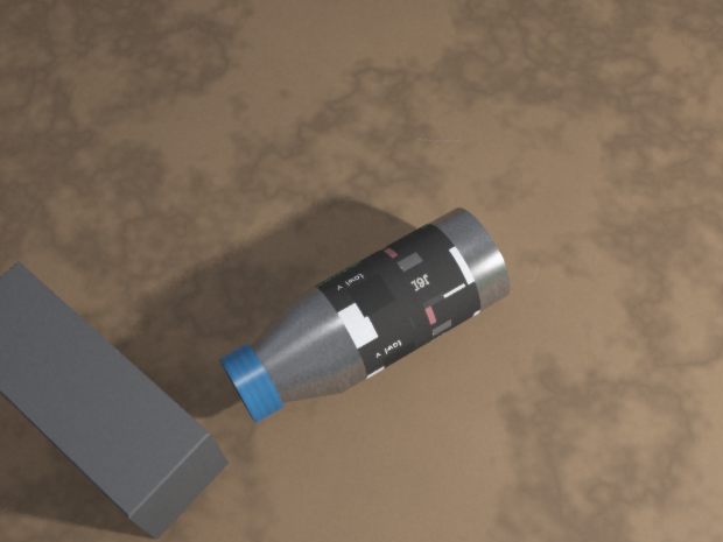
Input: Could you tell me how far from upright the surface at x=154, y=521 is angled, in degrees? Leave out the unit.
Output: 0
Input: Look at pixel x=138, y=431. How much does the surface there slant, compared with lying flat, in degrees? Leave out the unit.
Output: 0
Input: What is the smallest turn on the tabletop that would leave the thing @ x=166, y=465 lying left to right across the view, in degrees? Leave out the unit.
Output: 41
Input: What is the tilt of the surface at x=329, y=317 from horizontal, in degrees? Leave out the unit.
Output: 1
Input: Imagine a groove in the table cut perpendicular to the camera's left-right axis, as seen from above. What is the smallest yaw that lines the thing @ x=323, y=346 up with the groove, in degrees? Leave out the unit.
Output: 62
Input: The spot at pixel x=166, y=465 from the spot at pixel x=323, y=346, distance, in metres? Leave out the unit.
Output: 0.073
